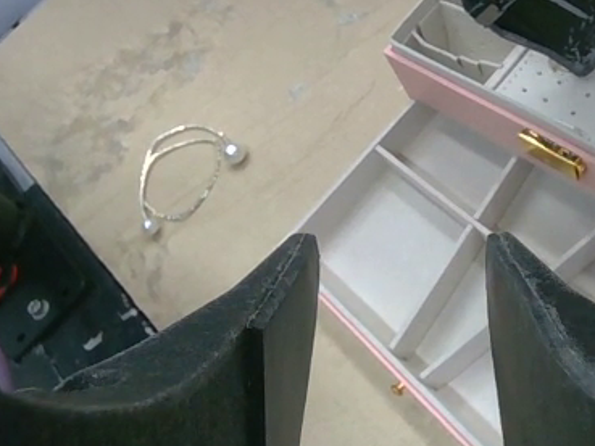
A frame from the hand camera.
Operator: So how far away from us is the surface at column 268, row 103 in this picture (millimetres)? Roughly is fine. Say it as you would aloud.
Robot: Five hundred twelve millimetres.
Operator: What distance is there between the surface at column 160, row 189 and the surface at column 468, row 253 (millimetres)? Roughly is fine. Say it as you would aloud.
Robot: Two hundred forty-eight millimetres.
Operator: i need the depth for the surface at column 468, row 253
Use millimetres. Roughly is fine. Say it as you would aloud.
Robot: Three hundred sixty-six millimetres.
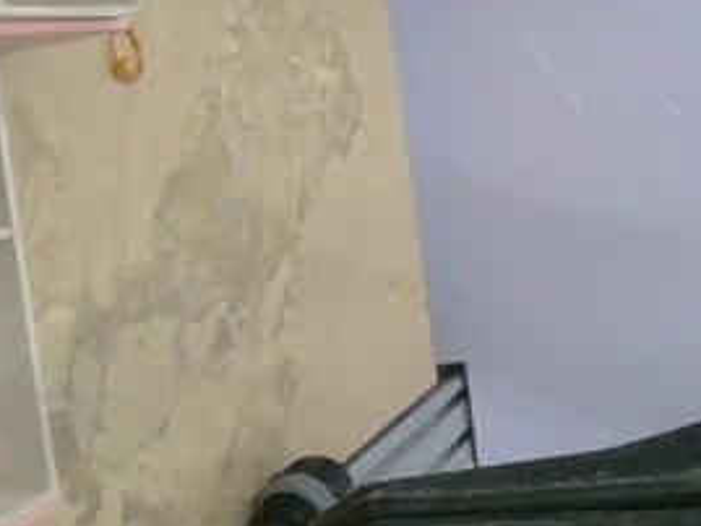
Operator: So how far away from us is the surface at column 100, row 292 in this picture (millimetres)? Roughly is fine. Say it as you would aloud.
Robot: Four hundred twenty-eight millimetres.
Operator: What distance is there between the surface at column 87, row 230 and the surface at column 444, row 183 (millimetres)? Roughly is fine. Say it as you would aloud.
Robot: Three hundred eighty-two millimetres.
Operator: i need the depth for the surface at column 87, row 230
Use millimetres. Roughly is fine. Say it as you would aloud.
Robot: Four hundred twenty-six millimetres.
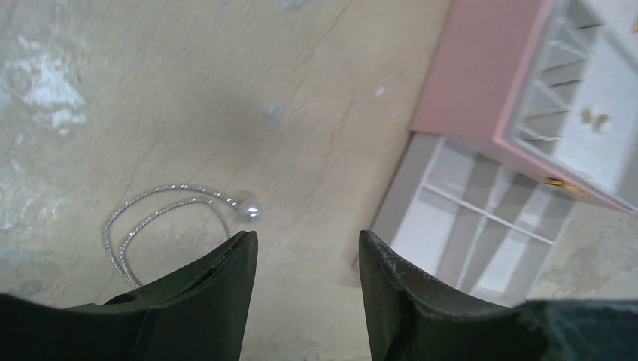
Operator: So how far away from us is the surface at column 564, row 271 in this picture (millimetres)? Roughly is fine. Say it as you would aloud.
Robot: Four hundred thirty-one millimetres.
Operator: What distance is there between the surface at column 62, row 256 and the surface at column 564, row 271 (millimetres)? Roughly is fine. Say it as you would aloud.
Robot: Five hundred thirty-nine millimetres.
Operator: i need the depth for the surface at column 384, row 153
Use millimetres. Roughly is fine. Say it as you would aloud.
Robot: Two hundred fifty-one millimetres.
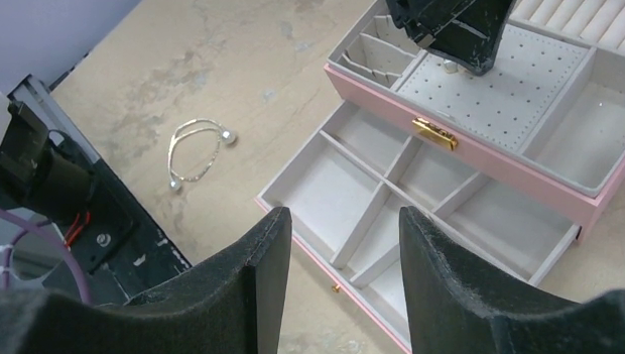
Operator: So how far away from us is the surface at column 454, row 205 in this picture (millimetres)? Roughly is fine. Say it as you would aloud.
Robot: Three hundred twenty-eight millimetres.
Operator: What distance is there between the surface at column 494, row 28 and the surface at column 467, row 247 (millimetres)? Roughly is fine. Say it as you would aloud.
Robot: One hundred forty-six millimetres.
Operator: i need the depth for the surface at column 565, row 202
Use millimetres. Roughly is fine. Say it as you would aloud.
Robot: Two hundred fifty-seven millimetres.
